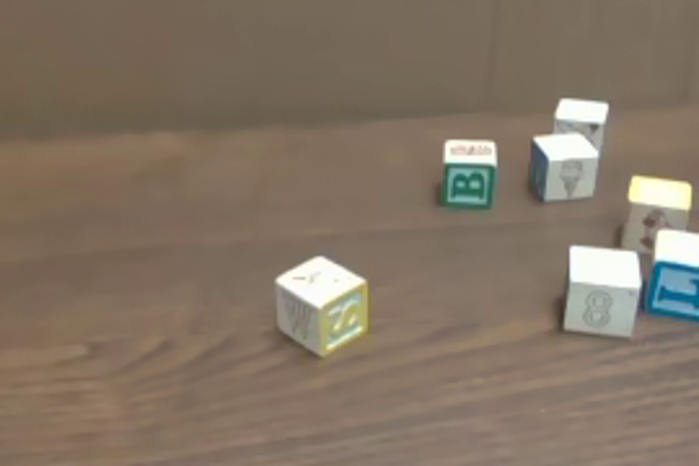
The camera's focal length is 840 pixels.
**Question:** If columns are counted from the image's right edge, is the teal-lettered cube at <467, 154>'s column number minus the pale cube at <607, 275>'s negative or positive?
**Answer:** positive

**Question:** Rotate this image 180 degrees: would the blue-and-white cube at <687, 275> then appear higher than the teal-lettered cube at <467, 154>?
**Answer:** yes

**Question:** If this photo were rotated 360 degrees, which side would the blue-and-white cube at <687, 275> be on, left or right?
**Answer:** right

